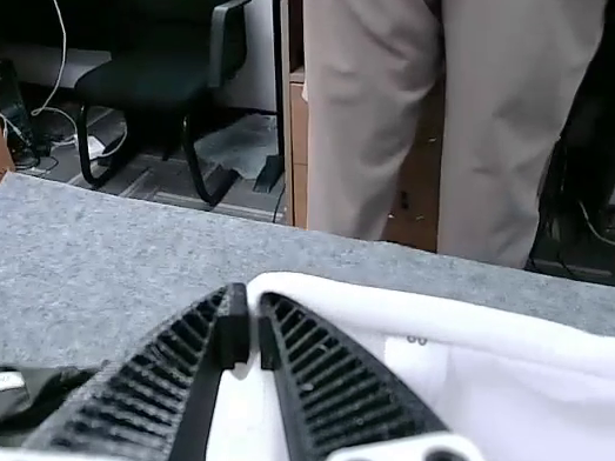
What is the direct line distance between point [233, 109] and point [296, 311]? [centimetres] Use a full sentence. The Euclidean distance from point [233, 109] to point [296, 311] measures 193.3cm.
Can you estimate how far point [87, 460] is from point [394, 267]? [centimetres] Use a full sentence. As the crow flies, point [394, 267] to point [87, 460] is 33.0cm.
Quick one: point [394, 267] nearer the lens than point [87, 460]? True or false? False
